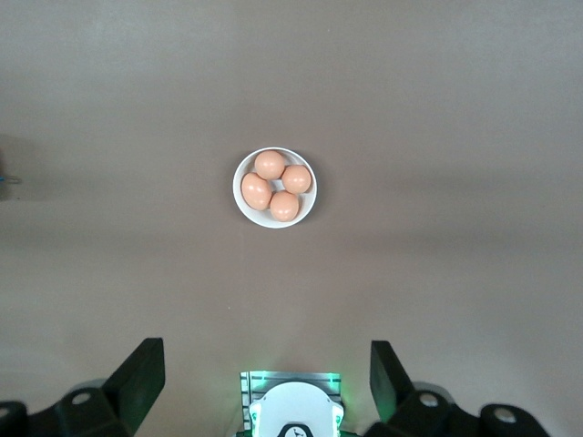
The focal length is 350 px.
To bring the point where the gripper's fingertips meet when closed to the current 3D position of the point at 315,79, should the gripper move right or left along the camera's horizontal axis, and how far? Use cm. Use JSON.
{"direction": "right", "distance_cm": 4.1}

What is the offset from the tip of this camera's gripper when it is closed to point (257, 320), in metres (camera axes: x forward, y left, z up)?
(0.477, 0.056, -0.124)

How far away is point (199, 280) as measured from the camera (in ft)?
2.017

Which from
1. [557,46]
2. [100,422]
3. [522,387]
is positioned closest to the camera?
[100,422]

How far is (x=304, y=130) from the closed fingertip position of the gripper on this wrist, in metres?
0.403

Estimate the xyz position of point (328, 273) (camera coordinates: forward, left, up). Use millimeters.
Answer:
(601, -59, -91)

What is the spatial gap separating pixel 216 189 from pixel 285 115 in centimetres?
15.8

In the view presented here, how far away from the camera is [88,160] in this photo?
1.788ft

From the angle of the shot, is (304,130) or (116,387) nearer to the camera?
(116,387)

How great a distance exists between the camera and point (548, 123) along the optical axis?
50.2 cm

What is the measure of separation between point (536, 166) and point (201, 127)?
1.655ft

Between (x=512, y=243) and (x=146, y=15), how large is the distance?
64.6 centimetres

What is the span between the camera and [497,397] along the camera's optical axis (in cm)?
68.7

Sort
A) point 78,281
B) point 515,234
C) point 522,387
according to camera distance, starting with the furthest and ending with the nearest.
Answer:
point 522,387 > point 78,281 > point 515,234

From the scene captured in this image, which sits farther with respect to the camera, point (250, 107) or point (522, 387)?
point (522, 387)

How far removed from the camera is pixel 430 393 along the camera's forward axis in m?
0.106

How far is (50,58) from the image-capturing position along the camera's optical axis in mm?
494

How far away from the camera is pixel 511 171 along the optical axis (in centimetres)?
52.8

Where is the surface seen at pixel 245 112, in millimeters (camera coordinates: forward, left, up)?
(511, 70, 156)

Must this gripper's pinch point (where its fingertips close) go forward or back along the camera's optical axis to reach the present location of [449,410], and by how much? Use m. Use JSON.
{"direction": "back", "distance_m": 0.063}

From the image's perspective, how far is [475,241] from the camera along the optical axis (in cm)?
57.1

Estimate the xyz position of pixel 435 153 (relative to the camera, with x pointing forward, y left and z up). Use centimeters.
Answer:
(52.3, -21.1, 9.9)

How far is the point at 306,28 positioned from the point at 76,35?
317 millimetres

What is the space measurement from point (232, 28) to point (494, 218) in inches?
19.03

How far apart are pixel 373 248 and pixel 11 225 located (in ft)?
1.995

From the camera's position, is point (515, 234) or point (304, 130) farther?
point (515, 234)

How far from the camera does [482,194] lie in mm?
542
